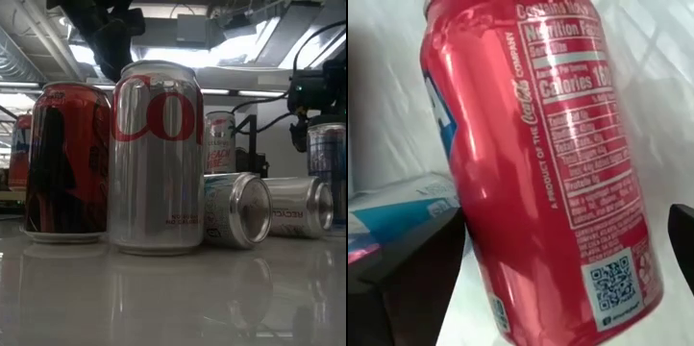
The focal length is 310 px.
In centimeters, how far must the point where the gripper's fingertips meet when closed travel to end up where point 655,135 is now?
6.3

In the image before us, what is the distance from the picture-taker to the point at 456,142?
0.315 feet

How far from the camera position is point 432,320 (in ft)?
0.26

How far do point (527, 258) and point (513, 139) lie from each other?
0.04 metres

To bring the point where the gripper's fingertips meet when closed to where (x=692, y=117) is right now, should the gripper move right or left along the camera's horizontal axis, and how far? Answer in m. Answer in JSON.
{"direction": "right", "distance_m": 0.058}

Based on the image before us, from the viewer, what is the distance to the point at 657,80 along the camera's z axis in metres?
0.13

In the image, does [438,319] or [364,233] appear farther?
[364,233]

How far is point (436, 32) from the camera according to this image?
0.308 feet

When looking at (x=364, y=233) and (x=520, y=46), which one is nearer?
(x=520, y=46)

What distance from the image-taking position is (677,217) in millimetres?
102

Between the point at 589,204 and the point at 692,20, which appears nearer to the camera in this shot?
the point at 589,204

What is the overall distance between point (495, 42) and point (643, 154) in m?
0.09

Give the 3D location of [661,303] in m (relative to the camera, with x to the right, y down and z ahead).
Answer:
(0.070, 0.065, 0.149)

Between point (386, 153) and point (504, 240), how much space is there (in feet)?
0.41

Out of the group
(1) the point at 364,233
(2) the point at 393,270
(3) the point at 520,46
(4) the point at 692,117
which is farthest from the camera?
(4) the point at 692,117

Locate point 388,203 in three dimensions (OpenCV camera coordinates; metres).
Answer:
(-0.052, 0.012, 0.125)

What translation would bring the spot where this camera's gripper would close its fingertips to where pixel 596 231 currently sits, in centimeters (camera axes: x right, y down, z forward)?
(0.5, -0.2, -1.9)

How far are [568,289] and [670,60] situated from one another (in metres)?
0.10

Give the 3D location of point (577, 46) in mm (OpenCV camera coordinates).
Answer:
(16, -36, 87)

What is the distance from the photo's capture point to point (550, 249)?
3.48 inches

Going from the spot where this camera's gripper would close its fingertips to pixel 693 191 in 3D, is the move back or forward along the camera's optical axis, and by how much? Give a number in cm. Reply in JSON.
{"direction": "forward", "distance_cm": 2.7}

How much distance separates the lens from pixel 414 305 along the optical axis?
0.230ft

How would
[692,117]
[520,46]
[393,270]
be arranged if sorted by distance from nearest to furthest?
[393,270] → [520,46] → [692,117]

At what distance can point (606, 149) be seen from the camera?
9.1 centimetres

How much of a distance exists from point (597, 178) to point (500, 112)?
3.4cm

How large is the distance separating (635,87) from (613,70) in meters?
0.01

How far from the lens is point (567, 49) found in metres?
0.09
